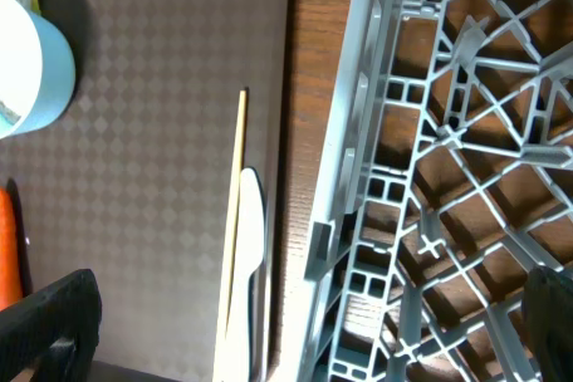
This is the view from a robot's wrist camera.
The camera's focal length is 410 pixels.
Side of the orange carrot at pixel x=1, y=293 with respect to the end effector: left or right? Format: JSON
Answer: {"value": "left"}
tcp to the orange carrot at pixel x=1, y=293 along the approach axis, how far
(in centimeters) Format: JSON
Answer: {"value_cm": 19.7}
